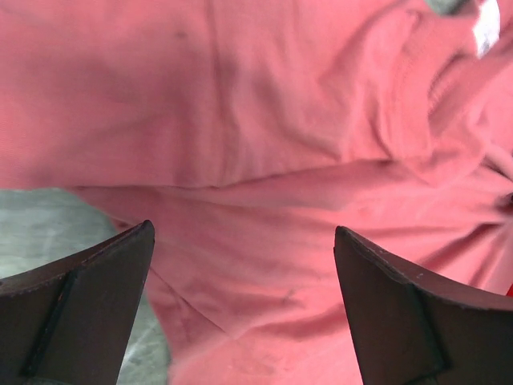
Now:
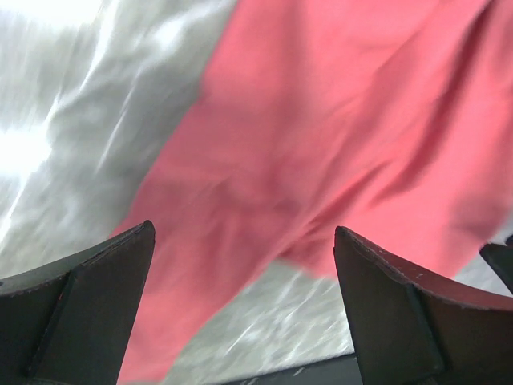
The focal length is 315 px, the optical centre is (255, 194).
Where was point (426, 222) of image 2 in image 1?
hidden
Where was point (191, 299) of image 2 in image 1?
out of view
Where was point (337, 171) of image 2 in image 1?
hidden
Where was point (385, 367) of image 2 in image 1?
on the gripper
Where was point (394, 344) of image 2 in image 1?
on the gripper
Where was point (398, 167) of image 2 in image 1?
hidden
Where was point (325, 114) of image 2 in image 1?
hidden
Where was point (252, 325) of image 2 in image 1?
out of view
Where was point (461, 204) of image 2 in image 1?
hidden
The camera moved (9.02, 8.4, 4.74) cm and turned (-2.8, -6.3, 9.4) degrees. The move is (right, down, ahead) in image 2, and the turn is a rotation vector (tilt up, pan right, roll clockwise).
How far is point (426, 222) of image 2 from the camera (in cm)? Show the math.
In image 1: hidden, so can't triangulate
Depth ≈ 31.1 cm
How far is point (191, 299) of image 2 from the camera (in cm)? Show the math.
In image 1: out of view, so can't triangulate
Depth ≈ 22.7 cm
